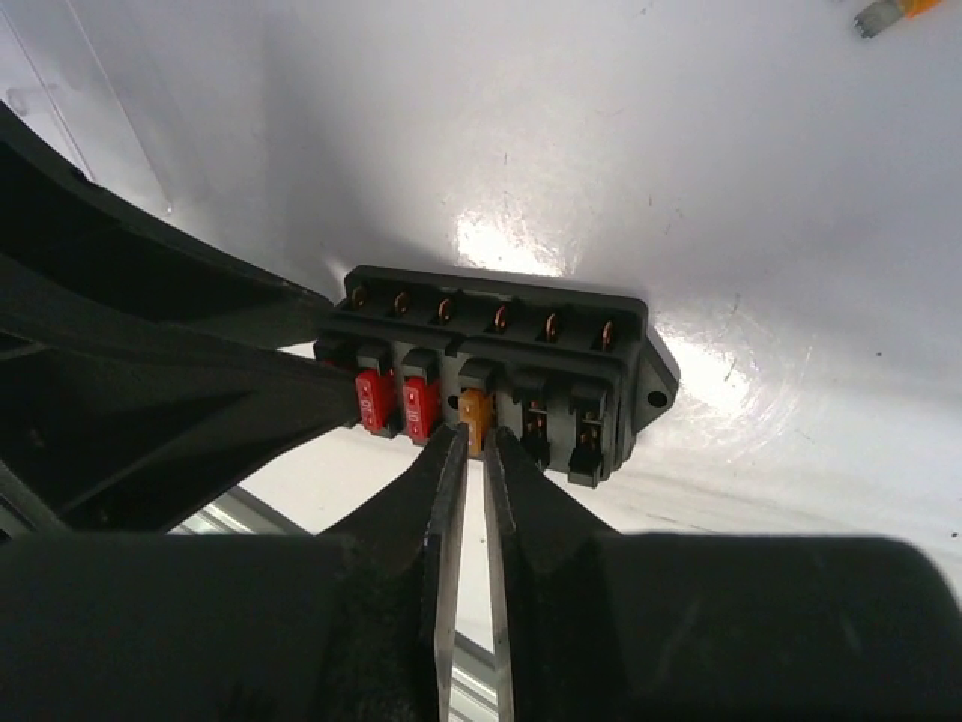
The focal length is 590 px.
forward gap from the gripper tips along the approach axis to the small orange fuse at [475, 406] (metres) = 0.01
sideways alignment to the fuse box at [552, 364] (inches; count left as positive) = -1
